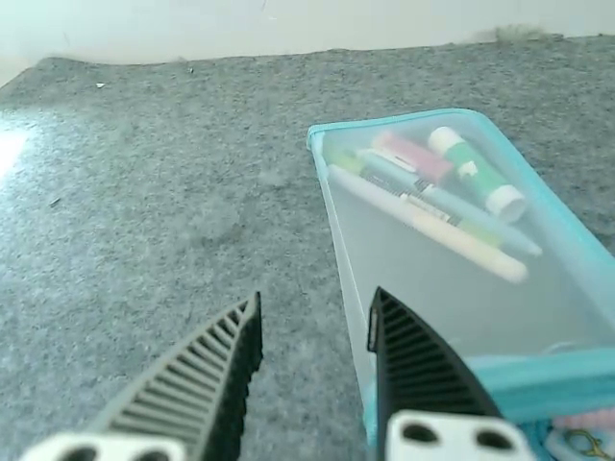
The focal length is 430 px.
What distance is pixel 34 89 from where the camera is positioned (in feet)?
1.538

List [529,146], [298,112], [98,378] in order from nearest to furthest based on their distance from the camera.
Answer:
[98,378], [529,146], [298,112]

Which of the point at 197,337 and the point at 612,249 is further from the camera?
the point at 612,249

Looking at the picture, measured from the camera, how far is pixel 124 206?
31.3 centimetres

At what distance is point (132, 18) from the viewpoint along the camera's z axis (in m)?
0.440

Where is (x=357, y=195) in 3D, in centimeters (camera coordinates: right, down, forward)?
(3.2, -2.3, 26.6)

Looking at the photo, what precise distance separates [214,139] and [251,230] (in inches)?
4.47

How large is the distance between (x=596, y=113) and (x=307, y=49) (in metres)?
0.257

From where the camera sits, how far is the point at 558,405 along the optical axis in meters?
0.154

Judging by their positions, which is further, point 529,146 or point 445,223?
point 529,146

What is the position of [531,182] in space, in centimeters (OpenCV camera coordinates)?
(13.5, -2.9, 26.0)

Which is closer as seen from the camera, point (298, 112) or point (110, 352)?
point (110, 352)

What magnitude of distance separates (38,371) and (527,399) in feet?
0.769

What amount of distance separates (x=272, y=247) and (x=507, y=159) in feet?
0.525

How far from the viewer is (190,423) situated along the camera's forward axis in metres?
0.081

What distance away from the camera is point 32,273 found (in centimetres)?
28.2

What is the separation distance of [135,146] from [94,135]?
51mm

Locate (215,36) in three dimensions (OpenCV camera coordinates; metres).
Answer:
(-0.091, -0.196, 0.438)

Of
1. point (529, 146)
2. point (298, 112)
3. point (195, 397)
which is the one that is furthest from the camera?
point (298, 112)

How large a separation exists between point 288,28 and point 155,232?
24.8cm

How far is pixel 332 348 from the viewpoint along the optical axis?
0.706 feet

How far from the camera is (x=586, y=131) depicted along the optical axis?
29.3 cm

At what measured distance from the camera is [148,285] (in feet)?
0.854
